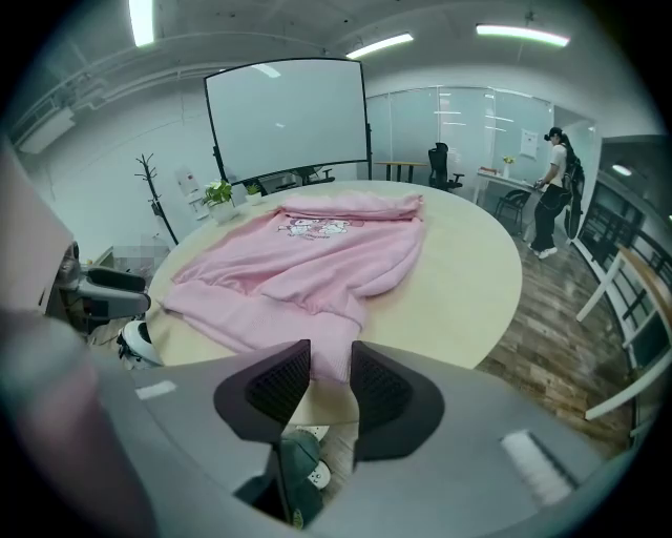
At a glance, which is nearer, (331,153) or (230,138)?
(230,138)

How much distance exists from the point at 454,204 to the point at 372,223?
1.017ft

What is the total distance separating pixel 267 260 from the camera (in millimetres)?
227

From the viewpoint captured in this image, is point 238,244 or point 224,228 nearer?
point 238,244

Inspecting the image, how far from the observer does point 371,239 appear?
250 mm

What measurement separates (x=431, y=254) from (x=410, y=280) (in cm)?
6.9

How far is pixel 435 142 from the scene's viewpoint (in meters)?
2.37

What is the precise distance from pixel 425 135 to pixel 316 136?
2953 mm

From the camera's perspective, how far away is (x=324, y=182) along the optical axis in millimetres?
2930

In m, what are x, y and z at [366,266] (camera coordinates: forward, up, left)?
(0.169, -0.002, -0.036)

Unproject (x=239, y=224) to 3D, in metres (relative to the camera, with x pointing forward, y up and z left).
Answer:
(0.427, 0.120, 0.278)

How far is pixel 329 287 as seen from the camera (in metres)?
0.15

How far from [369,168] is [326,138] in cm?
46.5

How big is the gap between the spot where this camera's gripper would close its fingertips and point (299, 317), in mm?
33

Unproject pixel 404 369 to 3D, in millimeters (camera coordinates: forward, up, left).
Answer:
(64, -50, -34)

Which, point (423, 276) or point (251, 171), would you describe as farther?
point (251, 171)

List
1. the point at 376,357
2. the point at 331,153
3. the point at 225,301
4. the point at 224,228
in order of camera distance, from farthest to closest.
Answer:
the point at 331,153
the point at 224,228
the point at 225,301
the point at 376,357

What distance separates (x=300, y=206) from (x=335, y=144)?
3.583 feet

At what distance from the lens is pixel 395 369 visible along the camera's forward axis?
6.5 cm

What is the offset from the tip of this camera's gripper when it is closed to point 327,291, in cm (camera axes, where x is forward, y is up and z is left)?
(4.0, 2.8, -0.1)

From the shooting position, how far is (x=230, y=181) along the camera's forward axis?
1000mm

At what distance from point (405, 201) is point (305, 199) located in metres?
0.24

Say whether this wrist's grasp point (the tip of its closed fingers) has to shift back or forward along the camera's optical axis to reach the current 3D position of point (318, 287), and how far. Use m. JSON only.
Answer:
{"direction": "forward", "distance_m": 0.042}

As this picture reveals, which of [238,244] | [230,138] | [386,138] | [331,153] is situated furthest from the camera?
[386,138]

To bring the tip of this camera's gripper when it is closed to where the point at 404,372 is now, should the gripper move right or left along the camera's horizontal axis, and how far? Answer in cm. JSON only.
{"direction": "right", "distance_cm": 4.0}

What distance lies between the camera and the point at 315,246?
0.24 meters

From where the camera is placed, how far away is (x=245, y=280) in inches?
6.81
